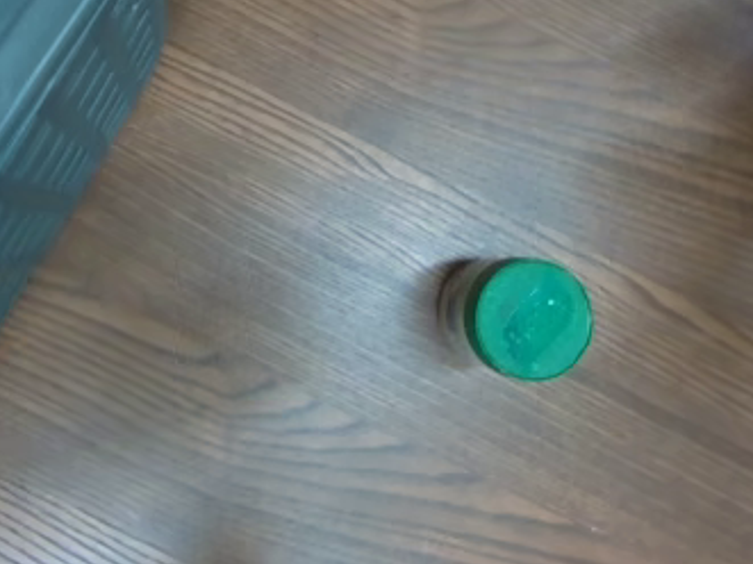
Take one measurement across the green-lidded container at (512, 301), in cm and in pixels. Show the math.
Real size ≈ 6.3 cm
Edges: (516, 260), (516, 378)
Apparent size = 378 - 260 = 118 px
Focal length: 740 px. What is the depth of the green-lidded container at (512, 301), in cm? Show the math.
Distance from the camera = focal length · real size / apparent size = 740 · 6.3 / 118 = 39.5 cm
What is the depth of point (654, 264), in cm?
49.1
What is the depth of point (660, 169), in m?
0.498
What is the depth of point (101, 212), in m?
0.464
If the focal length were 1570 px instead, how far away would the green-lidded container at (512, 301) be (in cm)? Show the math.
Distance from the camera = focal length · real size / apparent size = 1570 · 6.3 / 118 = 83.8 cm
